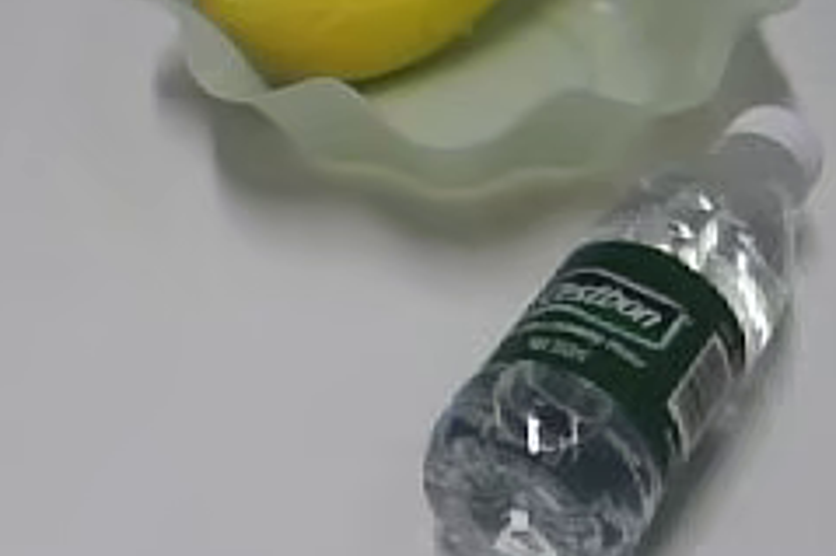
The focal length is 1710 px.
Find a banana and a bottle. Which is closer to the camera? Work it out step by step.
Banana: pixel (351, 26), depth ≈ 57.4 cm
Bottle: pixel (554, 452), depth ≈ 41.7 cm
Compare the depths: 41.7 < 57.4
Closer: bottle
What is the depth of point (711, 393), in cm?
44.9
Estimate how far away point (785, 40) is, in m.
0.622
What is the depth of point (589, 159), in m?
0.539
